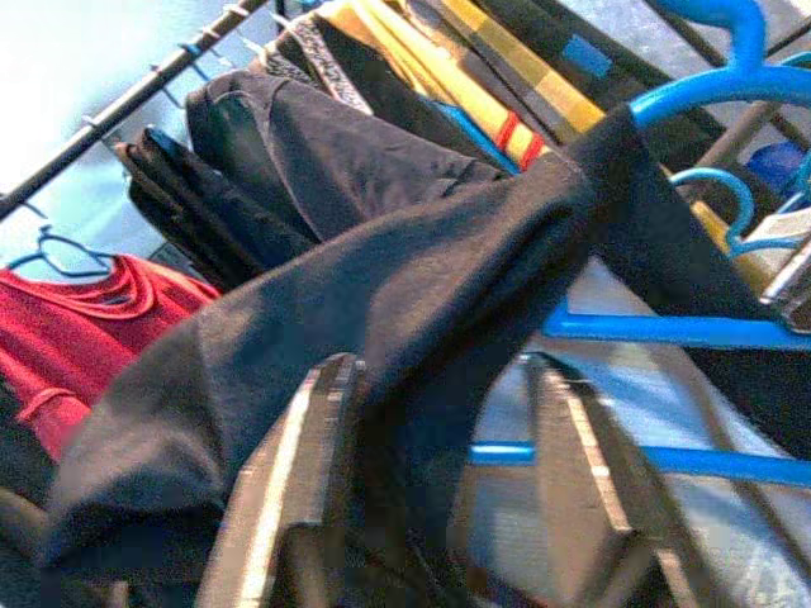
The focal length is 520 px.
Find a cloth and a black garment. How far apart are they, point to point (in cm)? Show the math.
Cloth: at (370, 22), depth ~ 45.8 cm
Black garment: at (235, 240), depth ~ 48.0 cm
Difference across the image ~ 23.0 cm
Depth difference = 48.0 - 45.8 = 2.2 cm
Total distance = sqrt(difference across the image**2 + depth difference**2) = sqrt(23.0**2 + 2.2**2) = 23.1 cm
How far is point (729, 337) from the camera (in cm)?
10.9
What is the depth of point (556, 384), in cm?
9.0
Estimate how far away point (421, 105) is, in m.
0.437
